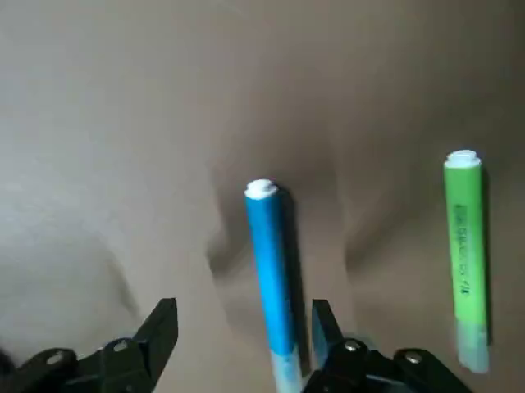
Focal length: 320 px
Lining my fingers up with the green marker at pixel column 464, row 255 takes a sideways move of four inches to the right.
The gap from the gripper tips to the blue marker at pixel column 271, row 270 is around one inch.
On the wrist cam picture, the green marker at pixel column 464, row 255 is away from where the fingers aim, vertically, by one inch up.
